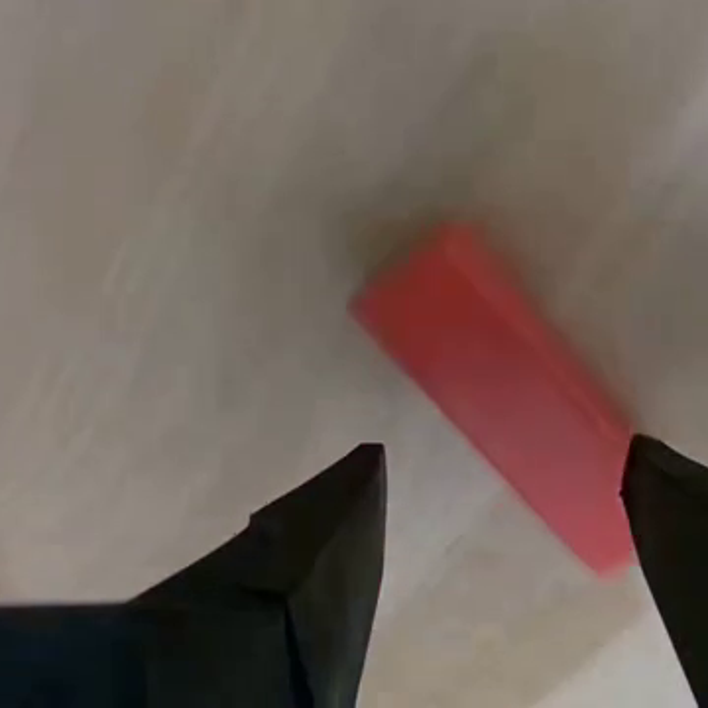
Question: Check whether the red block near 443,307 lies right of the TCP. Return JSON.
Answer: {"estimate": false}

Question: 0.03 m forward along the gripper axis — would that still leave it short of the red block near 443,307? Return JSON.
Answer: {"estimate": false}

